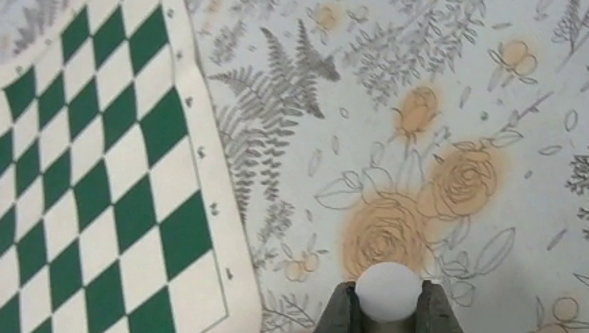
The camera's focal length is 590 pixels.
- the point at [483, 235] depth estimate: 203 mm
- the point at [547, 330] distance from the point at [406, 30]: 142 mm
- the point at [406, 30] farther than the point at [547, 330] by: 81 mm
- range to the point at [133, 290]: 338 mm
